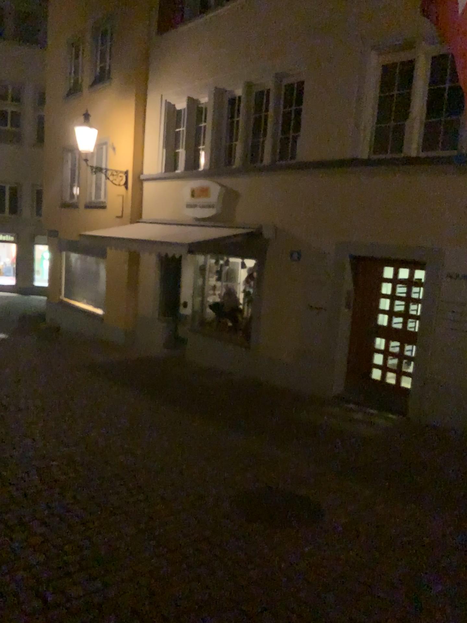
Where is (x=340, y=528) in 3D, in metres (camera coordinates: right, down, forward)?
(0.76, 1.58, 3.69)

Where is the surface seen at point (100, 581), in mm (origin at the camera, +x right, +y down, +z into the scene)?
(-719, 1497, 2826)

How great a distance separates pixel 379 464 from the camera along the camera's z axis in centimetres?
500

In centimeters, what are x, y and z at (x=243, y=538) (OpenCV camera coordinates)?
(7, 153, 344)

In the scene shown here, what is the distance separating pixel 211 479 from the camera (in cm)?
439

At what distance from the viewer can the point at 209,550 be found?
325 cm

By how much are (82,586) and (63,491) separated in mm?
1245

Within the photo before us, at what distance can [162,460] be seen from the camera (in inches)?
187

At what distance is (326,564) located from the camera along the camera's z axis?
3.19m

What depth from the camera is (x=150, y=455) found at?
485 centimetres

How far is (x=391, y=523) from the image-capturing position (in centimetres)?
383

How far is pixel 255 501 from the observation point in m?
4.03

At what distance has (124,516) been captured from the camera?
3607 mm

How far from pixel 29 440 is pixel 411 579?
11.7 ft
